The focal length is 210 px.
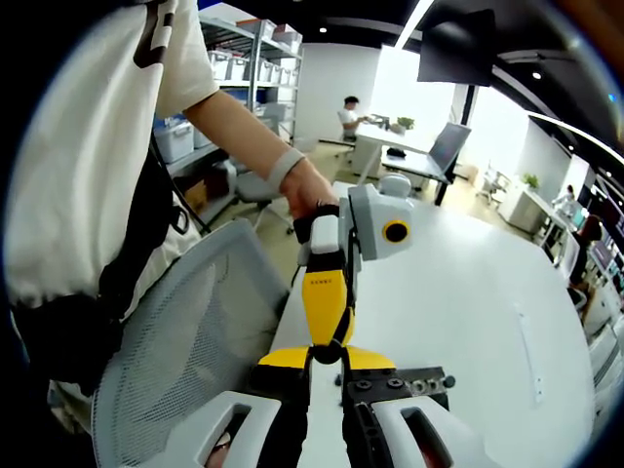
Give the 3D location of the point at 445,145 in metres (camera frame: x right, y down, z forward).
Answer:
(0.559, -0.462, 0.733)

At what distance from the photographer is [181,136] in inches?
36.96

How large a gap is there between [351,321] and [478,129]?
5.117 m

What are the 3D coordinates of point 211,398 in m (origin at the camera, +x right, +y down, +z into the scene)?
(-0.147, 0.201, 0.193)

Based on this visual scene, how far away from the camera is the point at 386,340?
0.305 metres

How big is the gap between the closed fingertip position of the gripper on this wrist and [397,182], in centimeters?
16.9

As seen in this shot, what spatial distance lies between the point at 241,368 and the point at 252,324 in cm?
7.4

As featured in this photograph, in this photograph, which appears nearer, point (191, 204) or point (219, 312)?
point (219, 312)

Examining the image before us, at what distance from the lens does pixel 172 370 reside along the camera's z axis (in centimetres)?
16.3

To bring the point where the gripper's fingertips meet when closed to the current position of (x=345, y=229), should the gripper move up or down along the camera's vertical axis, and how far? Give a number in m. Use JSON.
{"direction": "up", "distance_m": 0.077}

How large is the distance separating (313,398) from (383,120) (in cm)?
357.2

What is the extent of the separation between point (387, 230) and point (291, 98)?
3376mm

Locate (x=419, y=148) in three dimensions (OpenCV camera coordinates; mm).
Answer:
(1038, -1049, 1835)

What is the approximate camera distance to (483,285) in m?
0.415

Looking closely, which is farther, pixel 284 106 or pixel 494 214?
pixel 494 214

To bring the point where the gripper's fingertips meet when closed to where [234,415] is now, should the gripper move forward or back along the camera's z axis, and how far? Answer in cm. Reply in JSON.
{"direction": "back", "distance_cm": 7.8}

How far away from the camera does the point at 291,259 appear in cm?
146.6

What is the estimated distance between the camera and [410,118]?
97.10 inches

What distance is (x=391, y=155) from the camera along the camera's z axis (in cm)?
80.6

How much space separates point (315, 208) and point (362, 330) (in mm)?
212

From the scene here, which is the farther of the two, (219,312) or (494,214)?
(494,214)

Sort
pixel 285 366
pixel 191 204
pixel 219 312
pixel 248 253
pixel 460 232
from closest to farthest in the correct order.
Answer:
pixel 285 366, pixel 219 312, pixel 248 253, pixel 460 232, pixel 191 204

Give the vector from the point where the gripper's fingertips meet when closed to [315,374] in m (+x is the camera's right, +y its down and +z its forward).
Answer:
(-0.013, 0.119, 0.130)

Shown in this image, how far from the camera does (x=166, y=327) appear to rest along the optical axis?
6.93 inches

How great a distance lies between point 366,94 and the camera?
3235mm

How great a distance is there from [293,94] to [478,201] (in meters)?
3.777

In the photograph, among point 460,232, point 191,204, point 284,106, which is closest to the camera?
point 460,232
